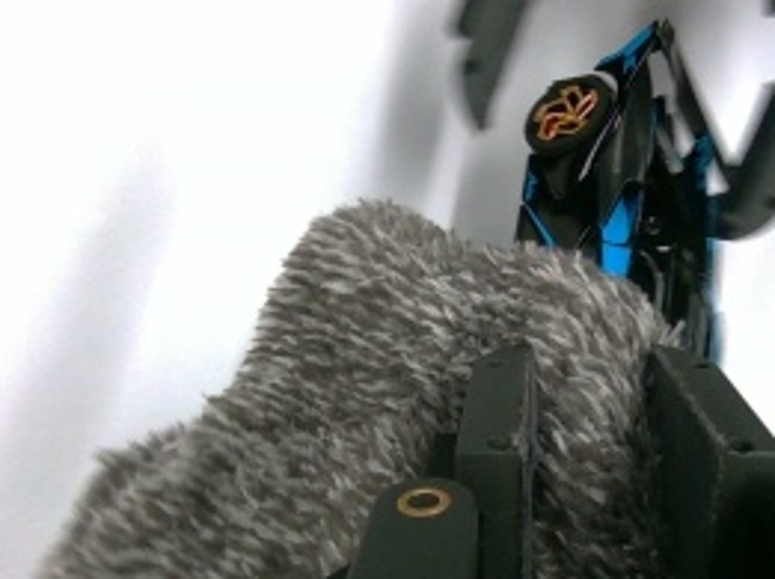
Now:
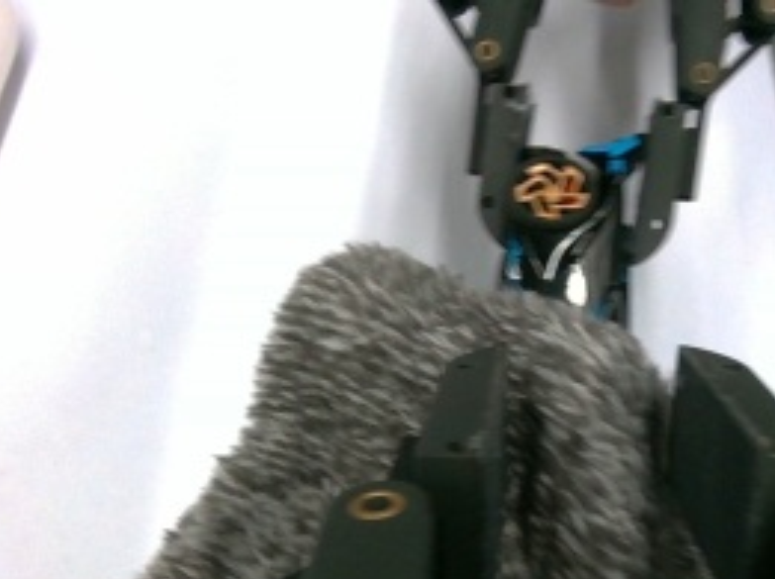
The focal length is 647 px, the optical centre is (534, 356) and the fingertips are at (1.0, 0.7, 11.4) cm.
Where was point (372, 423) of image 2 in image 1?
[375, 366]
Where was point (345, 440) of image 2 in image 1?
[347, 385]
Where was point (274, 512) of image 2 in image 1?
[267, 454]
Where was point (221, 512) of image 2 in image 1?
[210, 447]
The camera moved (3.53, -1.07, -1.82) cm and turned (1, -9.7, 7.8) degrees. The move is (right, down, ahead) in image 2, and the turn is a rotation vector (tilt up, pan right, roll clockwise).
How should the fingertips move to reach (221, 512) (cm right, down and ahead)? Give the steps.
Match in image 1: (210, 447)
Lens distortion: small
Without the rotation = (210, 447) rotated by (-1, 9.7, -7.8) degrees = (351, 486)
Parallax in x = 351 - 221 = 130 px
Pixels from centre = 351 - 534 = -183 px
Depth = (focal length * move right - pixels from centre * move ahead) / parallax = (647 * 3.53 - (-183) * (-1.82)) / 130 = (2283.91 - 333.06) / 130 = 1950.85 / 130 = 15.0 cm
Right of the camera = (x - centre x) * depth / focal length = (221 - 534) * 15.0 / 647 = -7.3 cm
Down from the camera = (y - centre y) * depth / focal length = (512 - 356) * 15.0 / 647 = 3.6 cm
From the fingertips = (right, down, depth) - fingertips = (-7.3, 3.6, 15.0) - (1.0, 0.7, 11.4) = (-8.3, 2.9, 3.6) cm
Between the fingers? no
